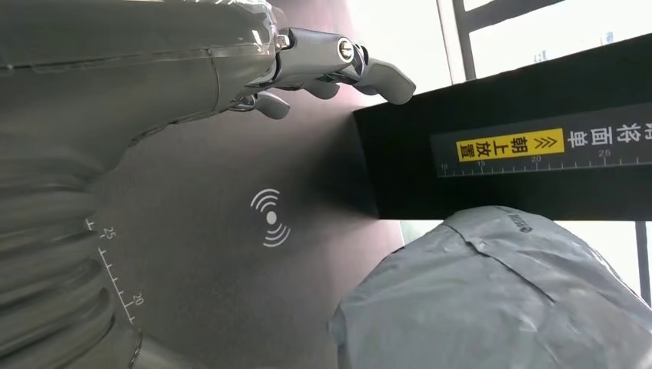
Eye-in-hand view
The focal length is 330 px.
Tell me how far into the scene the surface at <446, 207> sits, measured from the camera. 333 mm
